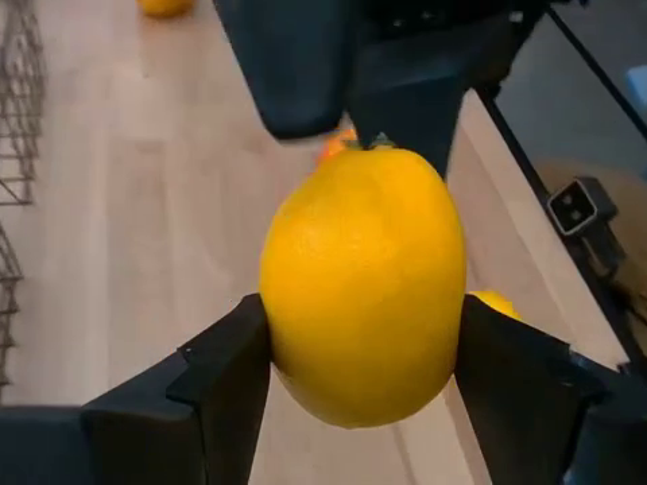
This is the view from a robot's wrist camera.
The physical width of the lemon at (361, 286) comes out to 4.4 cm.
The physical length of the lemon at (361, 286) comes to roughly 6.2 cm.
